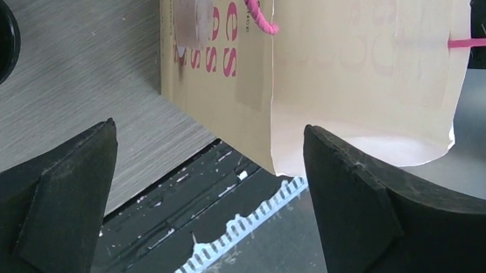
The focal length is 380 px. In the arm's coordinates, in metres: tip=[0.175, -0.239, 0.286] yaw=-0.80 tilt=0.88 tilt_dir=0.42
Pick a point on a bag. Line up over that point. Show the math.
Bag: at (239, 70)
Going straight down, the gripper lands at: (112, 86)
Offset right in the picture ≈ 0.031 m
Offset up in the picture ≈ 0.023 m
Picture right, in the arm's axes = (cos(yaw), sin(yaw)) = (cos(-0.80), sin(-0.80)) = (0.697, -0.717)
Picture up, in the arm's axes = (-sin(yaw), cos(yaw)) = (0.717, 0.697)
Move = offset right × picture right + offset up × picture up = 0.031 × (0.697, -0.717) + 0.023 × (0.717, 0.697) = (0.038, -0.006) m
Goal = tip + move = (0.175, -0.239) + (0.038, -0.006) = (0.213, -0.245) m
Distance to move = √(0.038² + (-0.006)²) = 0.038 m
Lined up to begin with (within 0.02 m)? 0.038 ≥ 0.02, so no
